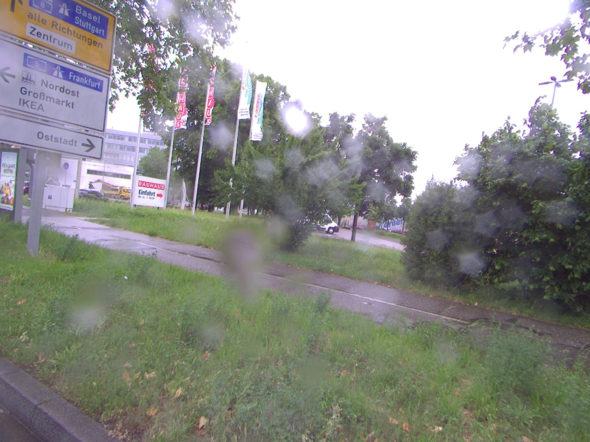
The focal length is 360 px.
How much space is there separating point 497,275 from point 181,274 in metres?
7.56

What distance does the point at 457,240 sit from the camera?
29.9 ft

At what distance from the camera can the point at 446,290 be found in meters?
9.20

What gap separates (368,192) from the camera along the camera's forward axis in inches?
706

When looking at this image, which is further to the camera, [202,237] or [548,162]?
[202,237]

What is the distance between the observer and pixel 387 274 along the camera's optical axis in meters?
10.5

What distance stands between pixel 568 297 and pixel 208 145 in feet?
164

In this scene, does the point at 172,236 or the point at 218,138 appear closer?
the point at 172,236

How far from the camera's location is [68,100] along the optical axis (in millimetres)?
7364

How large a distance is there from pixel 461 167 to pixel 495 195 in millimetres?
2811

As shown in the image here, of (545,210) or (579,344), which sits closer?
(579,344)

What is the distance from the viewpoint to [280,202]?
12.7 metres

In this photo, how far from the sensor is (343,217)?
42.1ft

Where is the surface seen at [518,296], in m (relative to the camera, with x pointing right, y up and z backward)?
(5.46, -1.77, -8.51)

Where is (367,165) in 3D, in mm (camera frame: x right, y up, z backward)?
(3567, 2648, -17828)

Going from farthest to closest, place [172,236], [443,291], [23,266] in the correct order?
[172,236], [443,291], [23,266]

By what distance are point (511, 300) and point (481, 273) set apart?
1.27 metres

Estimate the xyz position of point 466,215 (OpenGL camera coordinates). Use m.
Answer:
(4.35, 0.14, -9.00)

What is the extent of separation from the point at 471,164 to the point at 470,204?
116 centimetres

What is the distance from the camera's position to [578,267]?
7001mm

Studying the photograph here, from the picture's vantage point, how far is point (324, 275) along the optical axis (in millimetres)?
10110

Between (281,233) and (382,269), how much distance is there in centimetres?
406

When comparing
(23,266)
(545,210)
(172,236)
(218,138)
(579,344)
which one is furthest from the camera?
(218,138)
